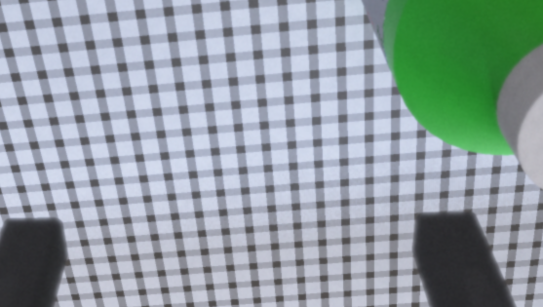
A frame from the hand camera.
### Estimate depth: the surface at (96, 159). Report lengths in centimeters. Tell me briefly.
It's 30.0 cm away.

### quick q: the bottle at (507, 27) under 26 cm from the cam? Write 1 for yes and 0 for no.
1

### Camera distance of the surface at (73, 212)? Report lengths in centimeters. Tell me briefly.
The surface at (73, 212) sits about 31.4 cm away.

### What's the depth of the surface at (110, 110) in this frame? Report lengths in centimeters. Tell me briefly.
It's roughly 28.8 cm from the lens.

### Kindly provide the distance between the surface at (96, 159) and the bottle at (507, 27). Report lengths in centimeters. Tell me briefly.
Estimated: 18.6 cm.

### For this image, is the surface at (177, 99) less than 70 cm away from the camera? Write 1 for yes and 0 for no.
1

